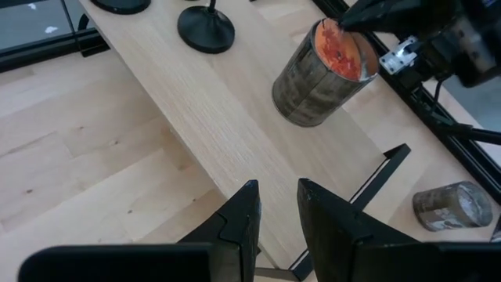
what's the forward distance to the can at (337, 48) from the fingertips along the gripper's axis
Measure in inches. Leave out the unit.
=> 5.9
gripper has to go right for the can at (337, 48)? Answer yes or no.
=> Yes.
